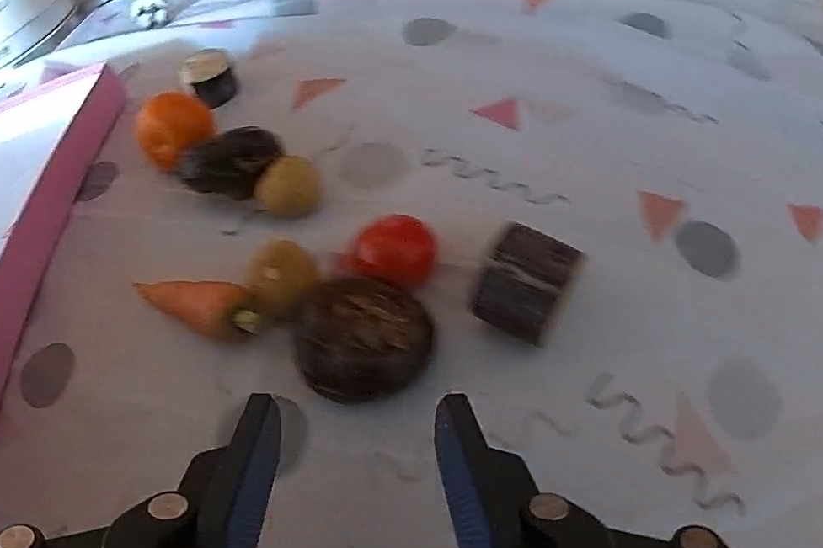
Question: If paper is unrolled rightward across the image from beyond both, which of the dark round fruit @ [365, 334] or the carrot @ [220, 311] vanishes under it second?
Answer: The dark round fruit

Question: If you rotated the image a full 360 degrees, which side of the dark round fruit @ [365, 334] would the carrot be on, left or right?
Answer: Left

